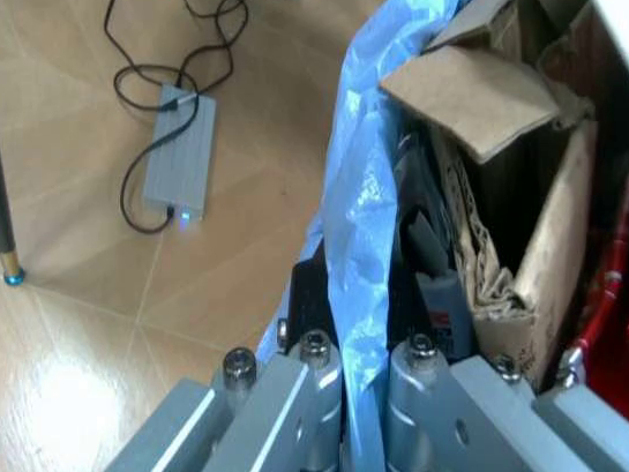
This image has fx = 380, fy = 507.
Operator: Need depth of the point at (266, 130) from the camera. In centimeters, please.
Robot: approximately 102.6 cm
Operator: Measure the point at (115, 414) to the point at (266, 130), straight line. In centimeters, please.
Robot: approximately 62.4 cm
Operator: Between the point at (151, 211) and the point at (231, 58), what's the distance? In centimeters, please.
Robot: approximately 42.3 cm
